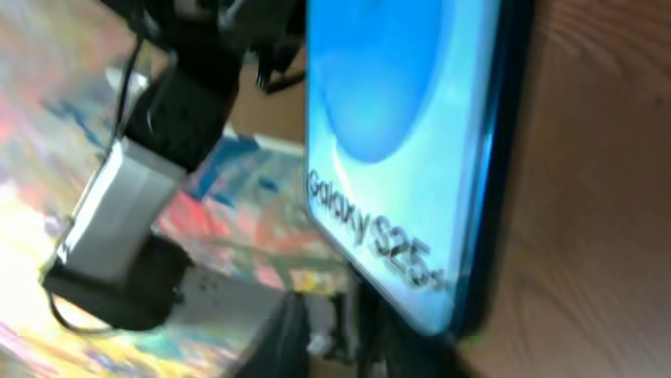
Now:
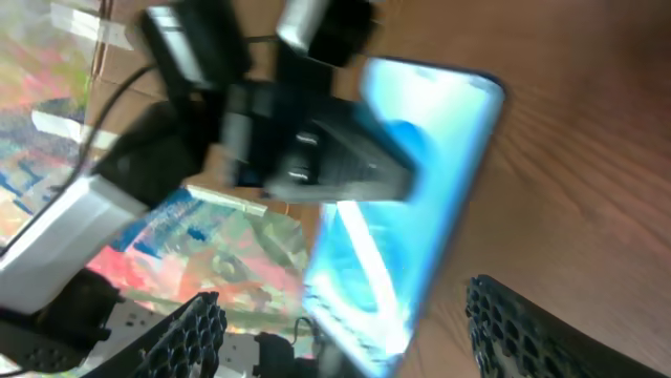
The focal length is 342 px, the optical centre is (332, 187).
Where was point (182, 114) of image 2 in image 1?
moved
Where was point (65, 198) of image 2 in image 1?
[110, 167]
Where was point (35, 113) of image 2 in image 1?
[107, 70]
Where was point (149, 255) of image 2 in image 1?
[225, 205]
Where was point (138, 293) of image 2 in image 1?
[219, 240]
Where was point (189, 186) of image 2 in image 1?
[256, 136]
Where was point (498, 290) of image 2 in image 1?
on the gripper
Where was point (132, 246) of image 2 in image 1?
[208, 196]
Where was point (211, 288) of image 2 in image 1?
[284, 235]
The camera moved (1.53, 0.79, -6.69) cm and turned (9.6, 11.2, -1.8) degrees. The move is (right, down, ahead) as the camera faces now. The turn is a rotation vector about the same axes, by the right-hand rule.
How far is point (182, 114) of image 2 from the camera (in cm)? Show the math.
Match in image 1: it moved, so can't triangulate
Estimated depth ~ 27.3 cm
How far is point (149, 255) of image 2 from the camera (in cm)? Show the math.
Match in image 1: (225, 205)
Lens distortion: small
Without the rotation = (225, 205) rotated by (-9.6, -11.2, 1.8) degrees = (140, 263)
Disparity in x = 140 - 149 = -9 px, too small to triangulate
Estimated depth ~ 103.3 cm
